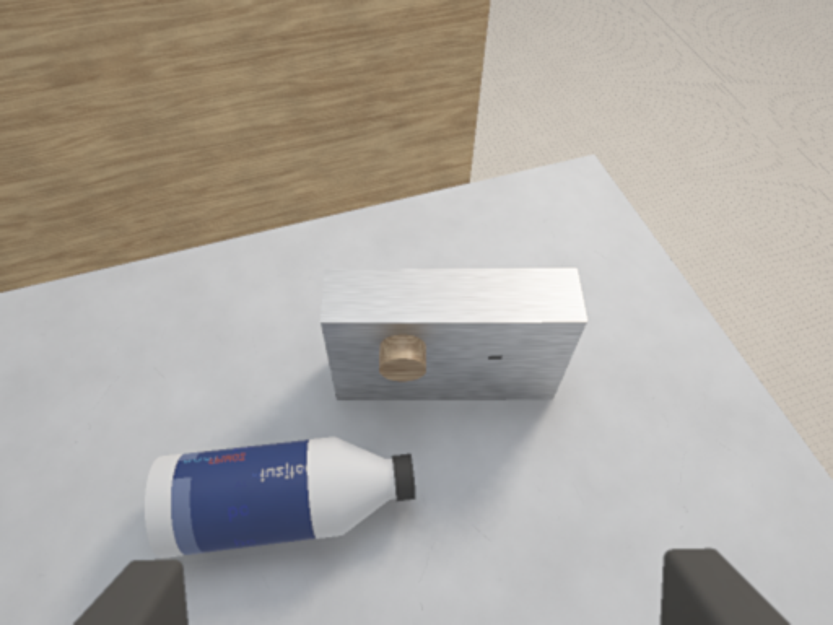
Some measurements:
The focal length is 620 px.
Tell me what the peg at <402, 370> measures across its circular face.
3 cm.
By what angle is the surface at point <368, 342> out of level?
90°.
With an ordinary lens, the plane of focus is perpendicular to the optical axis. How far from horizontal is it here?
34°.
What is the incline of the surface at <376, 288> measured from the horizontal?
0°.
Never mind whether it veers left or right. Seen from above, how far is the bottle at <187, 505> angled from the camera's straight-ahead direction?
82°.
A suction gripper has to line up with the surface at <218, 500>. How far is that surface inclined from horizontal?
21°.
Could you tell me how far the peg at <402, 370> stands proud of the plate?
2 cm.
